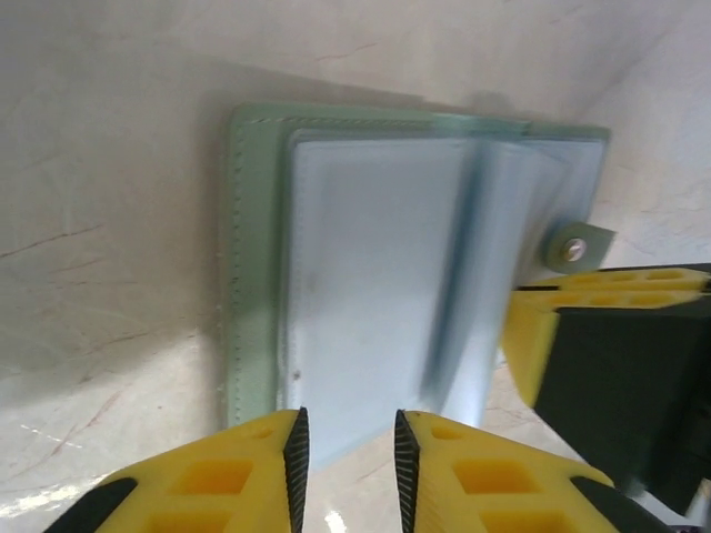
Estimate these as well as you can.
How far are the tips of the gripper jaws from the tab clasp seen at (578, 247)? 12.2 centimetres
